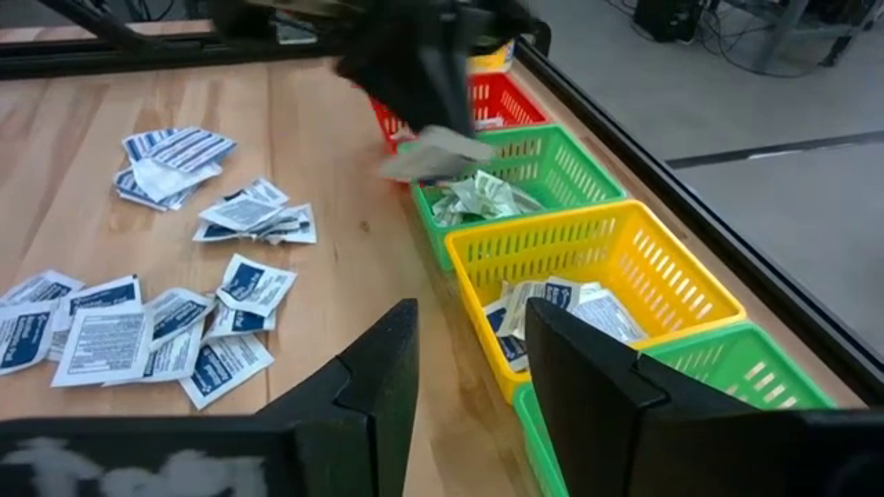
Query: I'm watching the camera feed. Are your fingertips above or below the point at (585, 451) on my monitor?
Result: The fingertips appear above the point at (585, 451) in the image.
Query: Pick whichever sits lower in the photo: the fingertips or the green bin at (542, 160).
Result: In the photo, the fingertips appear lower than the green bin at (542, 160).
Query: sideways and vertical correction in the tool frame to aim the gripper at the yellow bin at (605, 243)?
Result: Shift 116 mm right and 62 mm down.
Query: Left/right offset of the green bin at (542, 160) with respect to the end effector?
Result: Looks like 84 mm right.
